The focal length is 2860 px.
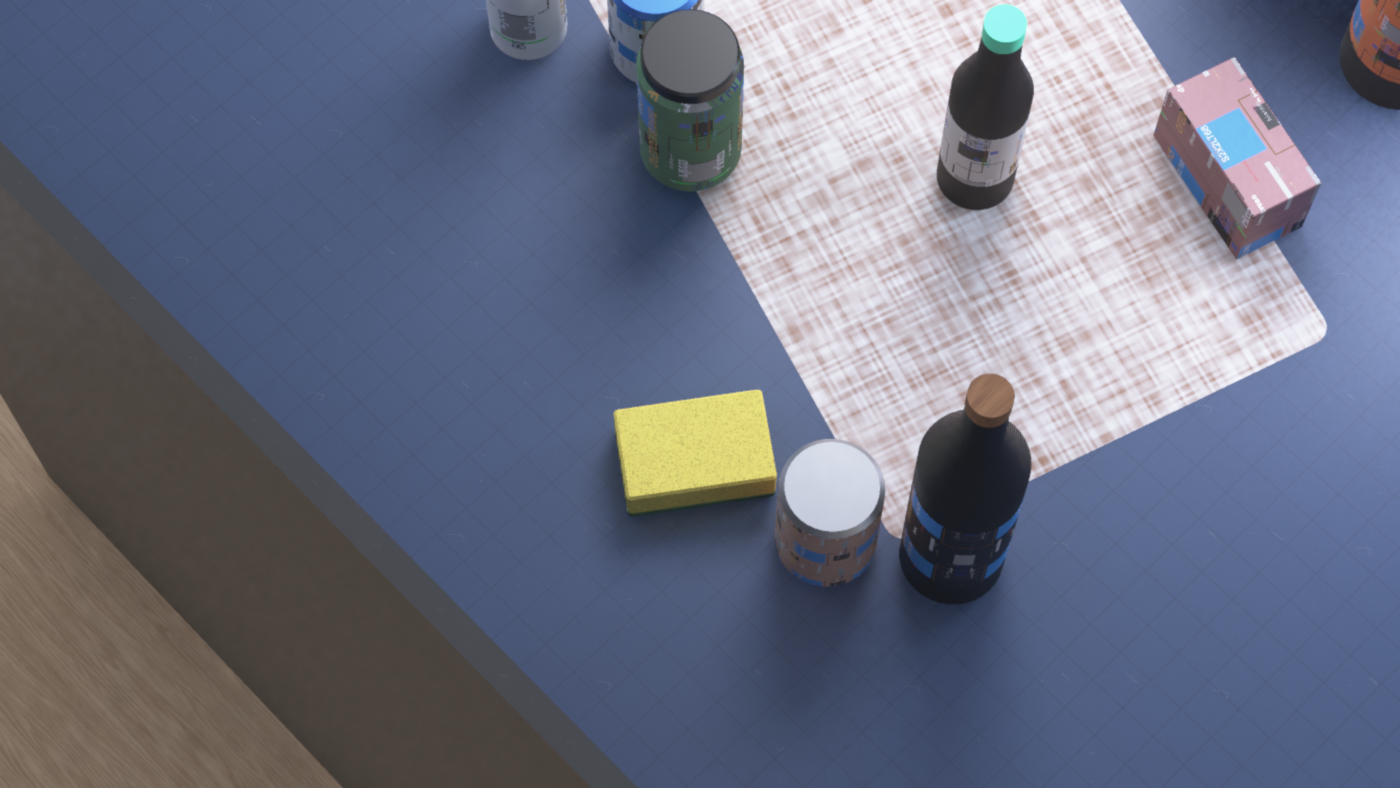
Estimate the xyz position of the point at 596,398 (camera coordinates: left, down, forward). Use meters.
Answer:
(0.077, 0.003, 2.114)

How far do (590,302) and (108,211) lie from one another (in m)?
0.38

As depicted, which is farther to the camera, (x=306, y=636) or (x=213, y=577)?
(x=213, y=577)

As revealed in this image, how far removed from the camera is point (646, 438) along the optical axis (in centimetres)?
206.2

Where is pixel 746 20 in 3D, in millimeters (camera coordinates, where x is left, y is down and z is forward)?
(-36, -292, 2237)

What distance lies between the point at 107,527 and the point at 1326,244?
135.7 cm

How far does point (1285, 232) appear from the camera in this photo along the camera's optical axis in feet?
7.08

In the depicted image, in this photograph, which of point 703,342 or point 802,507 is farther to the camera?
point 703,342

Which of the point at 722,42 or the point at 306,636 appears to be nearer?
the point at 722,42

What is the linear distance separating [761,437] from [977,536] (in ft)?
0.69

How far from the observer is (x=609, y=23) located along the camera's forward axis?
2172 mm

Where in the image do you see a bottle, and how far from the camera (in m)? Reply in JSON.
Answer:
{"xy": [965, 496], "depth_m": 1.870}

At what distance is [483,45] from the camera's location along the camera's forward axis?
2.23 metres

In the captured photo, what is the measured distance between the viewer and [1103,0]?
7.363ft

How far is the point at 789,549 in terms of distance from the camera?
6.620ft

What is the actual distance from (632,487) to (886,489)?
0.619 ft

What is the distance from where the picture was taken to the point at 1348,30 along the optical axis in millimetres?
2197

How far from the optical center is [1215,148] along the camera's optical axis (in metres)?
2.11

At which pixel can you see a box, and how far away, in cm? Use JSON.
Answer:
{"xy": [1236, 158], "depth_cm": 210.7}
